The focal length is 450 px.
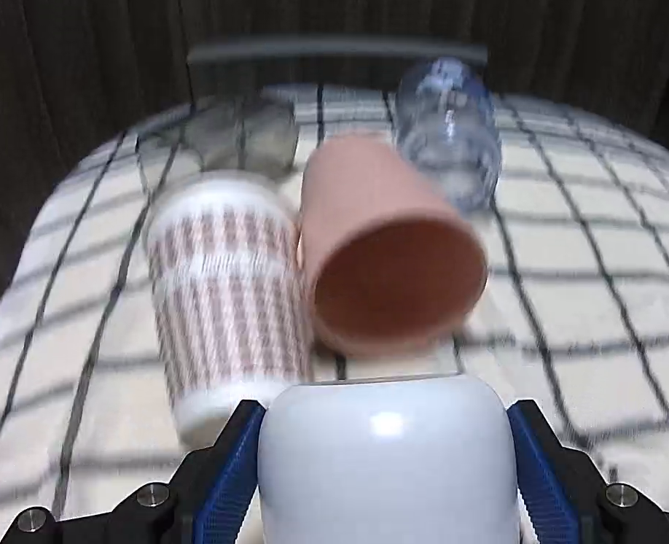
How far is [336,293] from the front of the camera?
184 millimetres

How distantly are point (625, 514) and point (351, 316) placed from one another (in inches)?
5.60

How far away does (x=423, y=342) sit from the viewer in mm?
195

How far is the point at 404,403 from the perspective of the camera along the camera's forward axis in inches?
3.63

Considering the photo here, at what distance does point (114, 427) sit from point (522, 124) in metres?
0.396

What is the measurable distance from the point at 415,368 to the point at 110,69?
93.3 cm

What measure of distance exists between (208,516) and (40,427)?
152mm

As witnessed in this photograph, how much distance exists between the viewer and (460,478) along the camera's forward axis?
0.275ft

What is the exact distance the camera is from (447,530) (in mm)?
78

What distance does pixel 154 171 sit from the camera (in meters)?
0.266

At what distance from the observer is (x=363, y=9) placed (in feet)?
2.382

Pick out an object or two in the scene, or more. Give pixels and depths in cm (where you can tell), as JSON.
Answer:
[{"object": "pink cup", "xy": [385, 259], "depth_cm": 19.5}, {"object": "white cup", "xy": [392, 521], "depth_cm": 7.9}, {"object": "clear plastic jar", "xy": [450, 131]}, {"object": "checked paper cup", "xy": [228, 295], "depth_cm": 14.8}, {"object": "clear glass", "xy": [246, 138]}]

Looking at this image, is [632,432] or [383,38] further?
[383,38]

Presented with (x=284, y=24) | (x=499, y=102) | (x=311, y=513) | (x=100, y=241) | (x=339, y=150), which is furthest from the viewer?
(x=284, y=24)

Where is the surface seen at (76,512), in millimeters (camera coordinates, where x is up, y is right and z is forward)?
(-92, -106, 138)

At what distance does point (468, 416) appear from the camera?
91mm

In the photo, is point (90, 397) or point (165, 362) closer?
point (165, 362)

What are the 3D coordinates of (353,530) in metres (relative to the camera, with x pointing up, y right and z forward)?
(-0.051, 0.003, 0.079)
